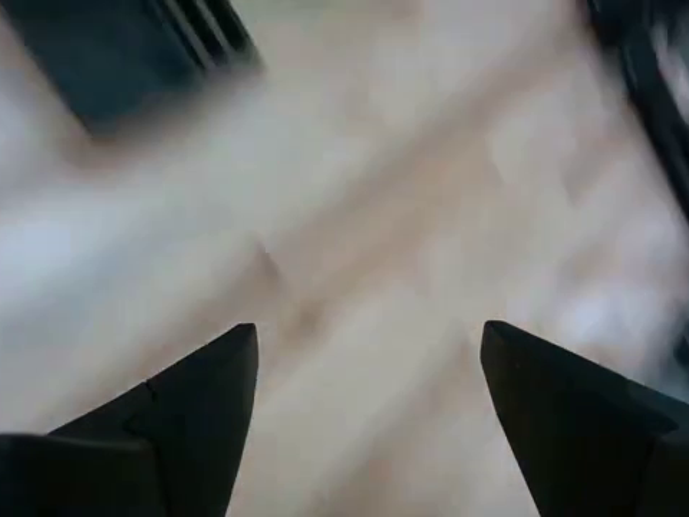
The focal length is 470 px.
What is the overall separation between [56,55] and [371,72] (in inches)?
9.56

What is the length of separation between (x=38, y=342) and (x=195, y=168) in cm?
14.4

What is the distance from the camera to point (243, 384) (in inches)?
3.59

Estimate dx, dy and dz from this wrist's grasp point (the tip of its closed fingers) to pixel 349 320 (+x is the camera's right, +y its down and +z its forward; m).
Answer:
(-0.002, 0.028, 0.250)

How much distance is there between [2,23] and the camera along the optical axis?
267 mm

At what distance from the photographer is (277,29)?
0.366 metres

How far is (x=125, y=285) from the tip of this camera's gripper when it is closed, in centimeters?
22.2

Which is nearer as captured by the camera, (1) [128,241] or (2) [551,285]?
(1) [128,241]

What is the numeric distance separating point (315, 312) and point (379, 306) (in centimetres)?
5.9

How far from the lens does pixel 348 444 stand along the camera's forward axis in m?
0.345

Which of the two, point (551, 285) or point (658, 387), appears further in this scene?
point (658, 387)

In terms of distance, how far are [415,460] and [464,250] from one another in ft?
0.616

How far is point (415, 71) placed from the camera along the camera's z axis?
1.436ft

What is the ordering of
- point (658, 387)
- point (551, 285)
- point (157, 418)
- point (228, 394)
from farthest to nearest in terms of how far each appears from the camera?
point (658, 387), point (551, 285), point (228, 394), point (157, 418)

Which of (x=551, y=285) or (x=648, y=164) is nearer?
(x=551, y=285)

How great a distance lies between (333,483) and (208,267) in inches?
7.05

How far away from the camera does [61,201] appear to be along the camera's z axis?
270 mm

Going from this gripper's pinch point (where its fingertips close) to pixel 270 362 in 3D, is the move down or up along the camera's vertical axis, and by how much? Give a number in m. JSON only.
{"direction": "down", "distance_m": 0.052}

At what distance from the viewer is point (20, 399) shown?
0.245 metres

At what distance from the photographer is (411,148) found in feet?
1.378

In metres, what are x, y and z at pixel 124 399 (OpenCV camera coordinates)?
(-0.033, 0.021, 0.067)

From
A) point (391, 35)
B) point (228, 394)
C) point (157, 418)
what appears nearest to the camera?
point (157, 418)

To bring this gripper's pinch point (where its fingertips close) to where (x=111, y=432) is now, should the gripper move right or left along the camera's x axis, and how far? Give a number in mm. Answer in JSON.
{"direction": "left", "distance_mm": 36}

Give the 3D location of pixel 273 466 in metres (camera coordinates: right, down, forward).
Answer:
(-0.049, 0.142, 0.313)

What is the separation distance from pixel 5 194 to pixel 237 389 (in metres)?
0.248

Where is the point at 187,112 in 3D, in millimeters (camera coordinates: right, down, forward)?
(-109, -101, 318)

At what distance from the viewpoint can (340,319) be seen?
35.6 cm
